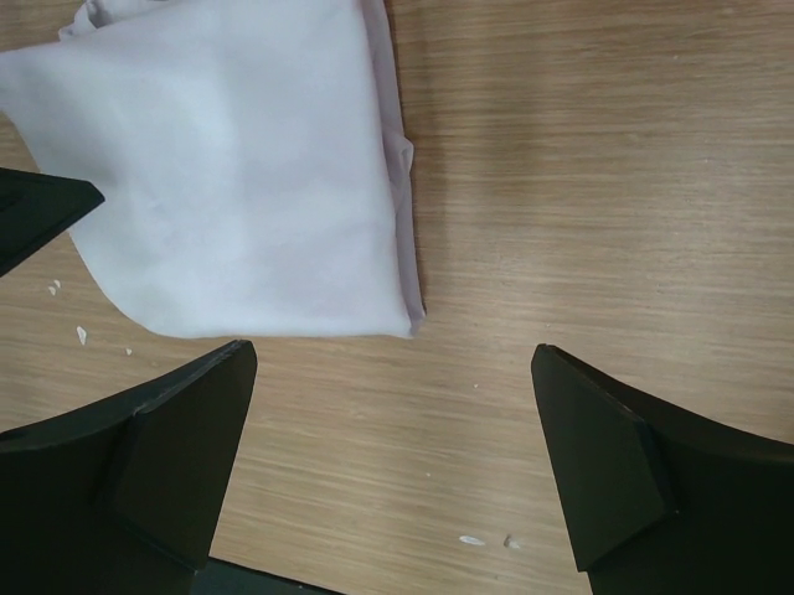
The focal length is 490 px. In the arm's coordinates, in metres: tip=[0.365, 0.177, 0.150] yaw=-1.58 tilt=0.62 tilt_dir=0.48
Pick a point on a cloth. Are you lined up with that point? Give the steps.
Cloth: at (232, 127)
Spot straight below the gripper: (471, 253)
Error right in the image ≈ -0.119 m
Error up in the image ≈ 0.067 m
Image right, in the arm's axes = (cos(yaw), sin(yaw)) = (cos(-1.58), sin(-1.58)) = (-0.009, -1.000)
Image up, in the arm's axes = (-sin(yaw), cos(yaw)) = (1.000, -0.009)
Move = error right × image right + error up × image up = -0.119 × (-0.009, -1.000) + 0.067 × (1.000, -0.009) = (0.068, 0.118) m
Goal = tip + move = (0.365, 0.177) + (0.068, 0.118) = (0.433, 0.295) m
Length of the move = √(0.068² + 0.118²) = 0.136 m
Lined up (within 0.02 m)? 0.136 ≥ 0.02, so no
